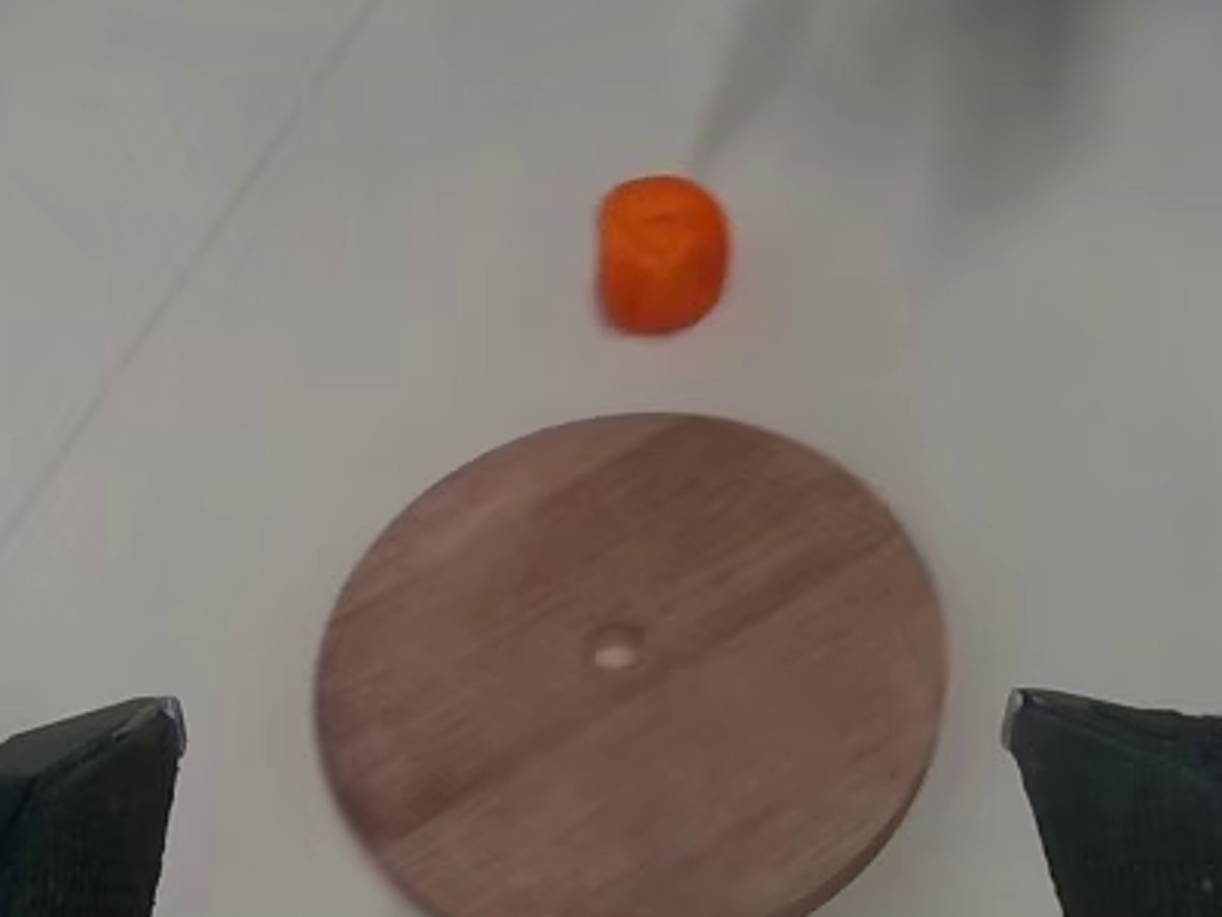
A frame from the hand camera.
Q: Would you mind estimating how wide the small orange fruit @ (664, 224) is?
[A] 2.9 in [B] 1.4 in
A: [B] 1.4 in
